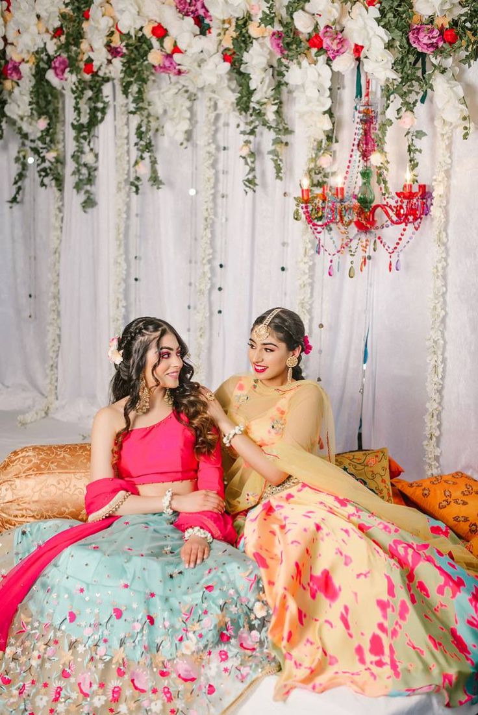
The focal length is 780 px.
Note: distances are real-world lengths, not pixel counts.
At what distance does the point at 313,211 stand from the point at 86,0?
93.9 inches

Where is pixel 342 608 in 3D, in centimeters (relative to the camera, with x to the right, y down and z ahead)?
(33, 80, 246)

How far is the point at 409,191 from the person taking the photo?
14.2 feet

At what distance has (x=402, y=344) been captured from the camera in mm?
4668

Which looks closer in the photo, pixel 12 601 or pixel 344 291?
pixel 12 601

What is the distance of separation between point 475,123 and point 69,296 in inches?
136

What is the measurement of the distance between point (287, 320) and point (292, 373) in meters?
0.25

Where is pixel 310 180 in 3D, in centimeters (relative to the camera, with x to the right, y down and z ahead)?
(44, -109, 480)

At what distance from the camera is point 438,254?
4.40m

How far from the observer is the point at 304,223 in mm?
4941

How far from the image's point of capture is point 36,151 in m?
6.24

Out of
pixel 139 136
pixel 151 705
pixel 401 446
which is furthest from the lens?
pixel 139 136

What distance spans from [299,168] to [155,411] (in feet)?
8.14

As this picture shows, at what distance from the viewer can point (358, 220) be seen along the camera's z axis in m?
4.63

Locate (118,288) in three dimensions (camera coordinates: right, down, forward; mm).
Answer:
(-923, -530, 5953)

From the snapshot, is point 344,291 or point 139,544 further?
point 344,291

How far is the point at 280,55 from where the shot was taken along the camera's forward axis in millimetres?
4789

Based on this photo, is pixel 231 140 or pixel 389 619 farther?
pixel 231 140

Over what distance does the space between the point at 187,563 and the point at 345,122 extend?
10.4 ft

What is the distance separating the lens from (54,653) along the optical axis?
2.37m

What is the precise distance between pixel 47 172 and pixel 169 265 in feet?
4.59

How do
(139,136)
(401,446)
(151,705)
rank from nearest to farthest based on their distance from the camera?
(151,705), (401,446), (139,136)

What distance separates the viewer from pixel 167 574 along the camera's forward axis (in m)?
2.53
